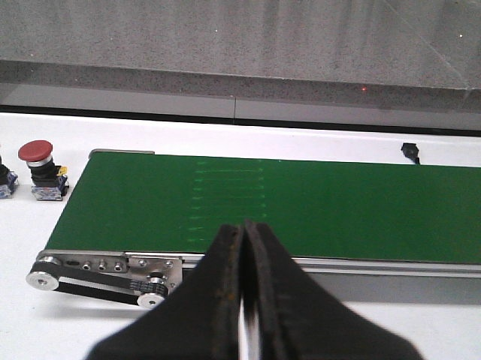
Teleop here, how wide is the red button so I can set the jaws?
3.7 cm
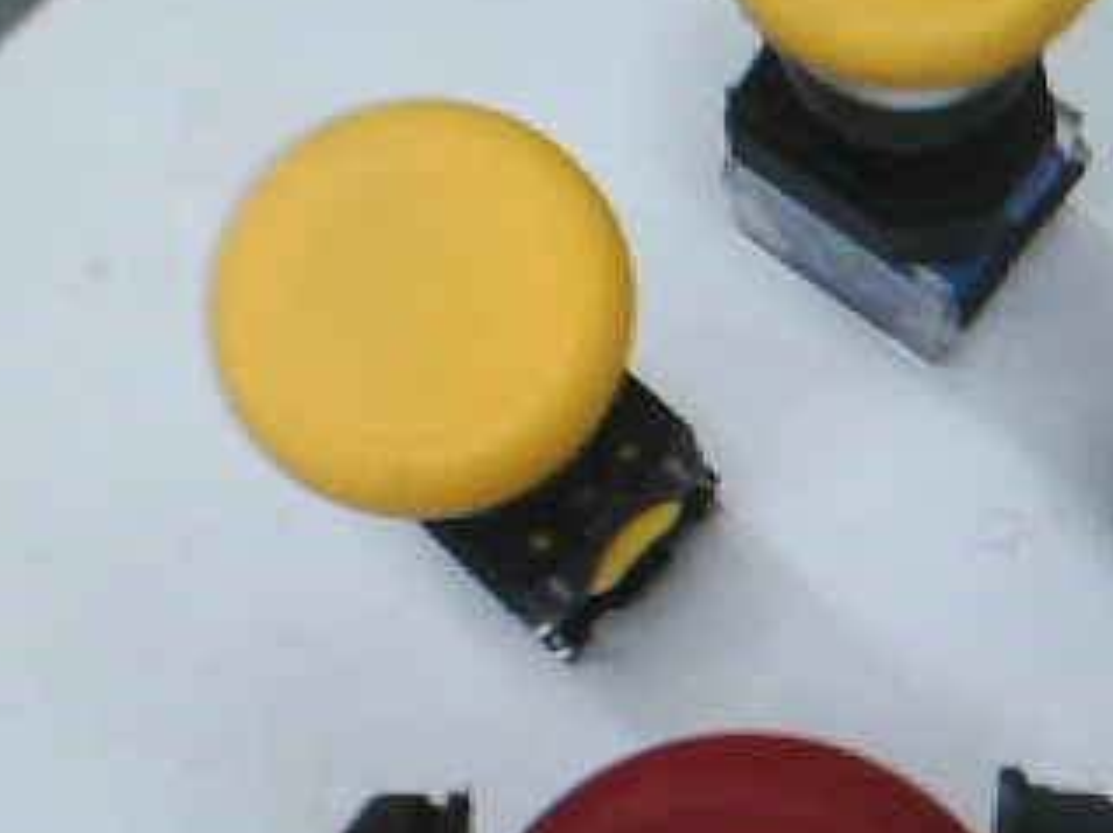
Teleop here, how wide is the yellow button near (x=425, y=267) so I can set the jaws?
3.7 cm
